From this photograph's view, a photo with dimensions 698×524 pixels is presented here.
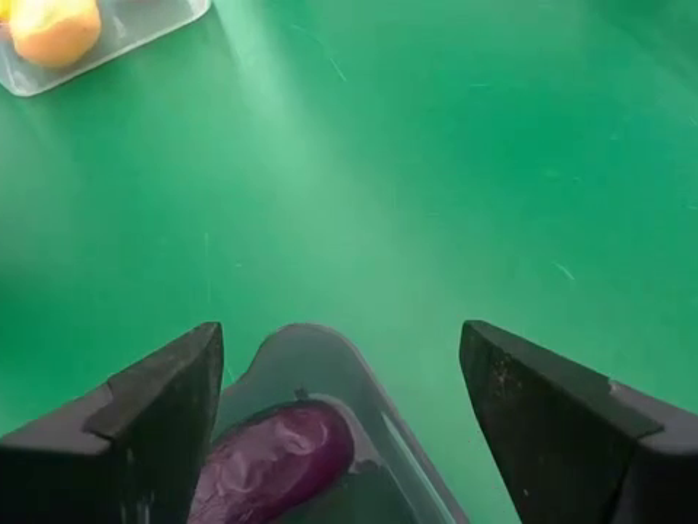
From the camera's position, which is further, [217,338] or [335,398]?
[335,398]

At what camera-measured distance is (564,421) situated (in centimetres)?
7.6

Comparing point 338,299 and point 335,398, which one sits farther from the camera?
point 338,299

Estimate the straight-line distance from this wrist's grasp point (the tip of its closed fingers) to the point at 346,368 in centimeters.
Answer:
8.1

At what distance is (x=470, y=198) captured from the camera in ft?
0.95

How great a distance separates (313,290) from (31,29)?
302 millimetres

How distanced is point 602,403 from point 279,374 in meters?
0.14

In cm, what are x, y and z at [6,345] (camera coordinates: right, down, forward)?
(-21.3, 5.2, 27.6)

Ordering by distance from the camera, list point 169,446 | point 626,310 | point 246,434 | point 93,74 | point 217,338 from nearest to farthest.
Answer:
point 169,446 < point 217,338 < point 246,434 < point 626,310 < point 93,74

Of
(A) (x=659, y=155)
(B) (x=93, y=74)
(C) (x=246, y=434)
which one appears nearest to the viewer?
(C) (x=246, y=434)

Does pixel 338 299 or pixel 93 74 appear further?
pixel 93 74

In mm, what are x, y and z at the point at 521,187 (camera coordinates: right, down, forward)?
(101, -44, 290)

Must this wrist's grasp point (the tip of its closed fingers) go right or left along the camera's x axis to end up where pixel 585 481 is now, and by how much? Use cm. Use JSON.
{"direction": "right", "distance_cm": 3.3}

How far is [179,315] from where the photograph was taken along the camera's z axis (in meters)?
0.27

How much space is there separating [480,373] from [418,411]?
0.471 feet

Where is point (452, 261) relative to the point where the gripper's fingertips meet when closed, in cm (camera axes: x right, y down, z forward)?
(5.6, -1.9, 16.2)

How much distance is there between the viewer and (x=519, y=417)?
0.09 m

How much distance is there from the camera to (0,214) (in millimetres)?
323

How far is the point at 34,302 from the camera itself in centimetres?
28.8

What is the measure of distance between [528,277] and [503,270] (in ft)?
0.04

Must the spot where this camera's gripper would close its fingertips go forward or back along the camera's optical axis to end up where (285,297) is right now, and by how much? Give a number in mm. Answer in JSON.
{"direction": "forward", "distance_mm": 162}

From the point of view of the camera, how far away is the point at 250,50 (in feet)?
1.22

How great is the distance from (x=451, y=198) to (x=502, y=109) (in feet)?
0.25

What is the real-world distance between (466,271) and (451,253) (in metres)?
0.01

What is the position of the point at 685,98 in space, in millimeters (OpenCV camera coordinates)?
(206, -100, 307)

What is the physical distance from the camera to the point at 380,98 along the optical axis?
1.096ft

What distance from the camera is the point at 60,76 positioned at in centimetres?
37.9
